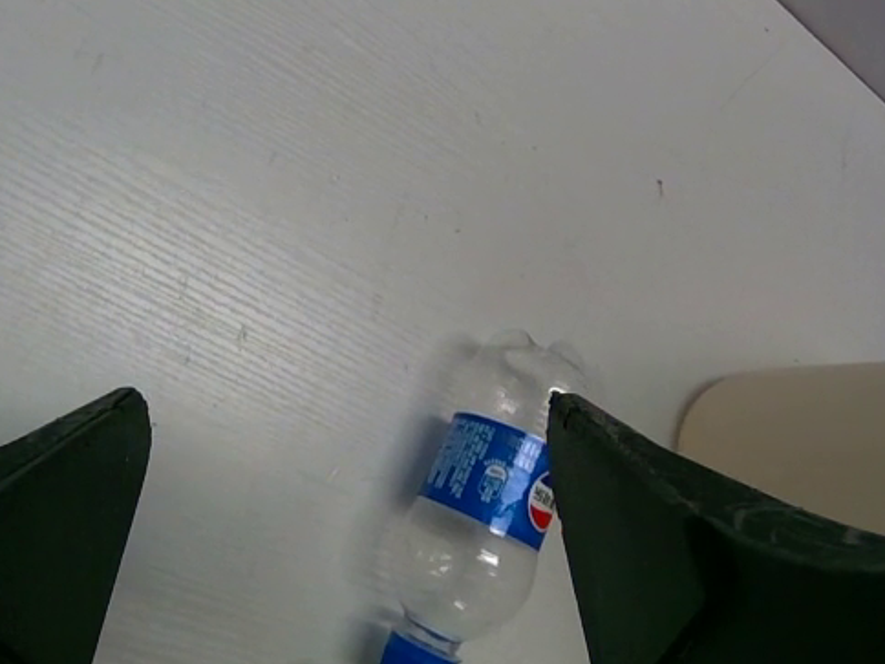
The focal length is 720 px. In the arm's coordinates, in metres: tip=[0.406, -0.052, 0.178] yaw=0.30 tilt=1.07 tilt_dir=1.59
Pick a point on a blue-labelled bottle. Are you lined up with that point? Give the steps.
Blue-labelled bottle: at (479, 513)
Where the gripper would land if lowered vertically: (180, 410)
Error right in the image ≈ 0.111 m
Error up in the image ≈ -0.042 m
Image right, in the arm's axes = (cos(yaw), sin(yaw)) = (cos(0.30), sin(0.30)) = (0.955, 0.296)
Image up, in the arm's axes = (-sin(yaw), cos(yaw)) = (-0.296, 0.955)
Move = error right × image right + error up × image up = 0.111 × (0.955, 0.296) + (-0.042) × (-0.296, 0.955) = (0.118, -0.007) m
Goal = tip + move = (0.406, -0.052) + (0.118, -0.007) = (0.524, -0.059) m
Length of the move = √(0.118² + (-0.007)²) = 0.118 m
Lined up (within 0.02 m)? 0.118 ≥ 0.02, so no
